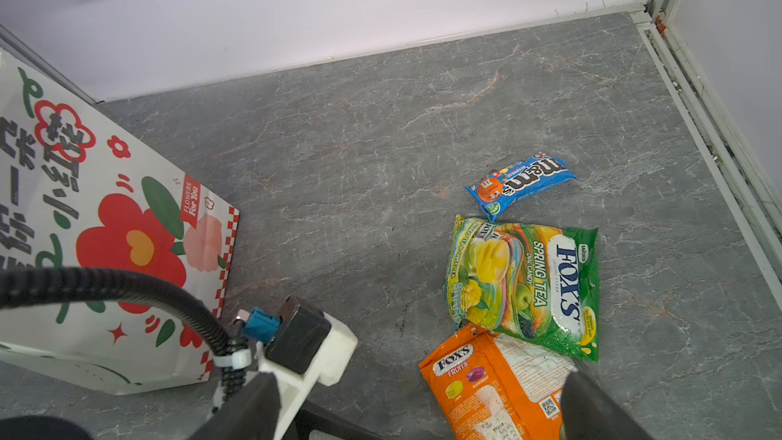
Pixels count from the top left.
Input: Someone who gets it wrong says the orange packet at (494,378) is on which side of the gripper in the camera view, left or right?
Output: left
Input: Is the left half of the image free of the green packet at (520,271)?
Output: yes
Input: Suppose the picture is shown in a mirror. Does the green packet at (520,271) then appear on the right?
Output: no
